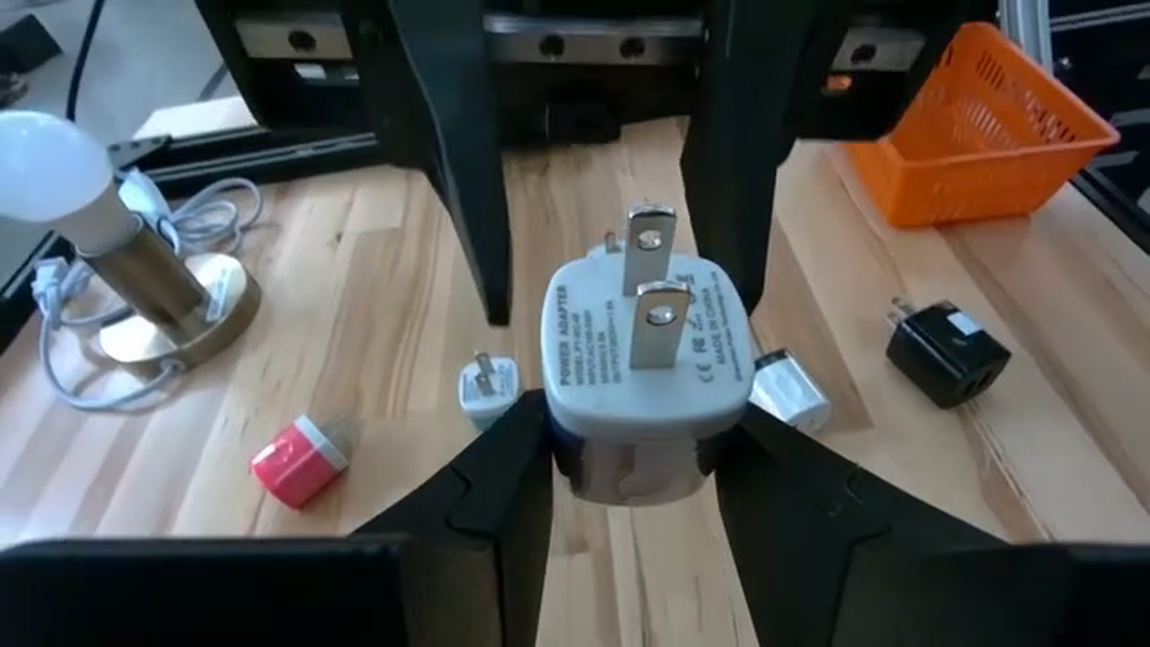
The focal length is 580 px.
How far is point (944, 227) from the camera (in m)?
0.359
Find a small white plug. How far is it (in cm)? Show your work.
Pixel: (489, 376)
Edge pixels: (463, 410), (513, 360)
Apparent span = √((513 − 463)² + (410 − 360)²) = 71 px
Real span ≈ 3.4 cm
Depth = focal length × real span ÷ apparent span = 580 × 3.4 ÷ 71 = 27.8 cm
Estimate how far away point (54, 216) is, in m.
0.307
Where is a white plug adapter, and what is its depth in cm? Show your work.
Pixel: (649, 356)
Edge pixels: (542, 366), (752, 345)
Apparent span = √((752 − 542)² + (366 − 345)²) = 211 px
Real span ≈ 2.9 cm
Depth = focal length × real span ÷ apparent span = 580 × 2.9 ÷ 211 = 8.0 cm
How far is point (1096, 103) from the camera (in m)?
0.495
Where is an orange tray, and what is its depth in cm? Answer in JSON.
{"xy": [996, 135], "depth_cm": 38.4}
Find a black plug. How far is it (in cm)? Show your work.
Pixel: (944, 351)
Edge pixels: (910, 378), (967, 314)
Apparent span = √((967 − 910)² + (378 − 314)²) = 86 px
Real span ≈ 3.9 cm
Depth = focal length × real span ÷ apparent span = 580 × 3.9 ÷ 86 = 26.3 cm
